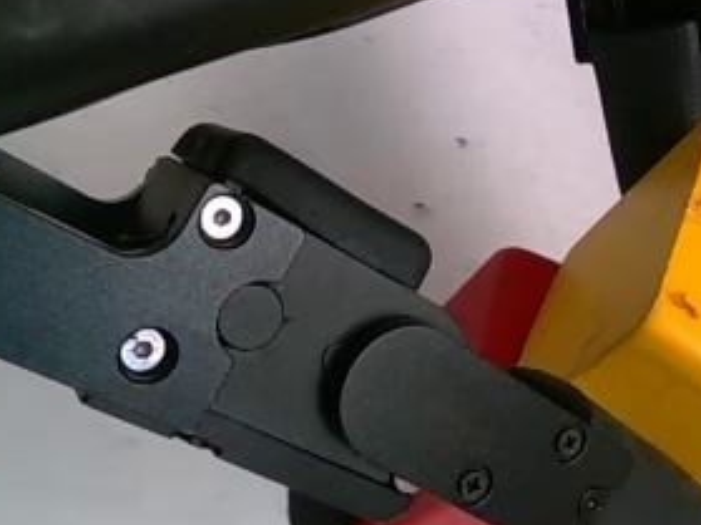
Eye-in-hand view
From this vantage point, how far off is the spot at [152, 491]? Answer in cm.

17.3 cm

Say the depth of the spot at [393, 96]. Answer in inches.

9.1 in

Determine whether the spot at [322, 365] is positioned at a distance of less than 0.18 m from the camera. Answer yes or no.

yes

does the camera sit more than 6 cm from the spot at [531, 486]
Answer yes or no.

yes

